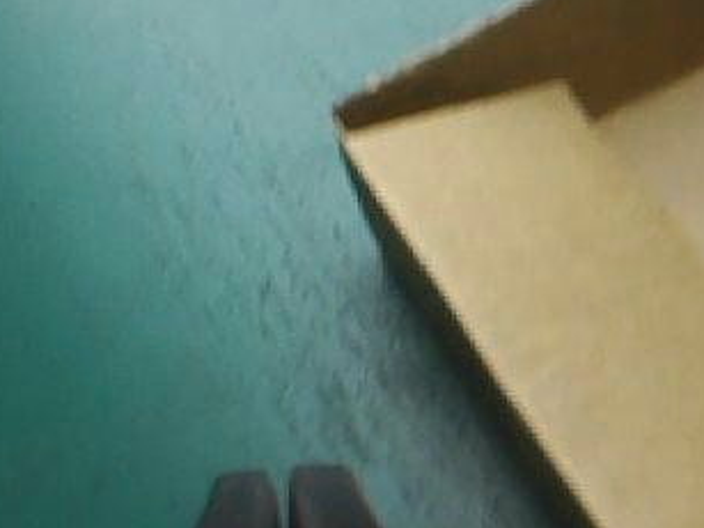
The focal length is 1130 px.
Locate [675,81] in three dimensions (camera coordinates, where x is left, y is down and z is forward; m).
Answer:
(-0.134, -0.076, 0.487)

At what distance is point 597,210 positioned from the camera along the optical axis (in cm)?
38.8

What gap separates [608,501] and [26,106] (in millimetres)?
346

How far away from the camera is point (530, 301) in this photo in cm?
35.2

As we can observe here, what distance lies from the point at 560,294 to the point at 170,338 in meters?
0.19

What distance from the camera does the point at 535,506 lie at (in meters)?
0.44

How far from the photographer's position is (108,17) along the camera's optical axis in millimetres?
551

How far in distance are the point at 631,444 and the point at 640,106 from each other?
7.74 inches

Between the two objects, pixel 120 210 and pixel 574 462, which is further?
pixel 120 210

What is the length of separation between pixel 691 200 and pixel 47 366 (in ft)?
0.91

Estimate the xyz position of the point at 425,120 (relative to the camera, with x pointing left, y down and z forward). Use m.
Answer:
(-0.024, -0.048, 0.379)

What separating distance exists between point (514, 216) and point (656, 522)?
10.4cm

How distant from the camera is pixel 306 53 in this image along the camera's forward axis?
0.53 meters

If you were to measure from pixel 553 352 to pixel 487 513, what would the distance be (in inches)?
4.62

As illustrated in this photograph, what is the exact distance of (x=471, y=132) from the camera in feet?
1.27

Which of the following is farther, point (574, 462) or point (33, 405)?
point (33, 405)

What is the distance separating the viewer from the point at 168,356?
48.1cm

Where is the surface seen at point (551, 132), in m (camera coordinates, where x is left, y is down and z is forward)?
(-0.069, -0.046, 0.403)

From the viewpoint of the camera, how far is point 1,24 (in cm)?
55.9

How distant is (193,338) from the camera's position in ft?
1.58
